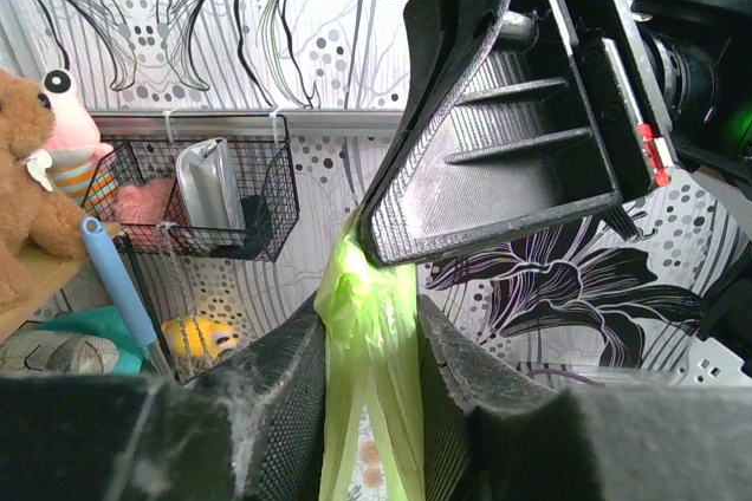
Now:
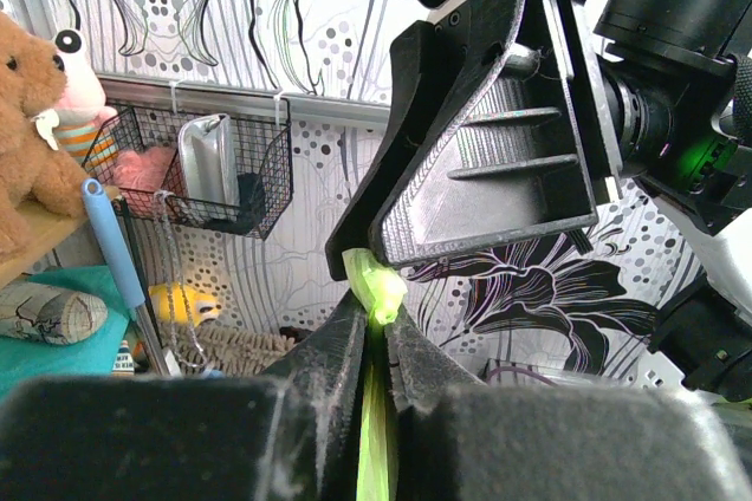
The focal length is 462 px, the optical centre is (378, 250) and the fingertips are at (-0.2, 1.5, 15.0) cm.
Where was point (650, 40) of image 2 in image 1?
out of view
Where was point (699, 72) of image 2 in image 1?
[745, 19]
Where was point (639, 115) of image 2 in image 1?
[679, 73]
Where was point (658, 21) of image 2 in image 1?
out of view
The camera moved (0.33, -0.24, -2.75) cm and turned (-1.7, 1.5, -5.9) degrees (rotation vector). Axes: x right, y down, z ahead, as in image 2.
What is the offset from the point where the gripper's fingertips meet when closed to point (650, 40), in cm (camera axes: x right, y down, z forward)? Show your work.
Match in image 1: out of view, so can't triangulate
Estimated depth: about 20.2 cm
Right of the camera: about 12.1 cm
Down from the camera: about -9.4 cm
Offset = (right, down, depth) - fingertips = (12.1, -9.4, 20.2) - (-0.2, 1.5, 15.0) = (12.3, -10.9, 5.2) cm
Between the fingers? no
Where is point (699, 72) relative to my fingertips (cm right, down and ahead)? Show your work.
Match in image 1: (745, 19)
Lens distortion: small
Corrected for the turn = (745, 19) rotated by (1.7, -1.5, 5.9) degrees = (753, 45)
Parallax in x = 753 - 699 = 54 px
Pixels from centre = 753 - 378 = 375 px
Depth = (focal length * move right - pixels from centre * move ahead) / parallax = (462 * 0.33 - 375 * (-2.75)) / 54 = (152.46 - (-1031.25)) / 54 = 1183.71 / 54 = 21.9 cm
Right of the camera: about 15.5 cm
Down from the camera: about -8.6 cm
Offset = (right, down, depth) - fingertips = (15.5, -8.6, 21.9) - (-0.2, 1.5, 15.0) = (15.7, -10.1, 6.9) cm
Between the fingers? no
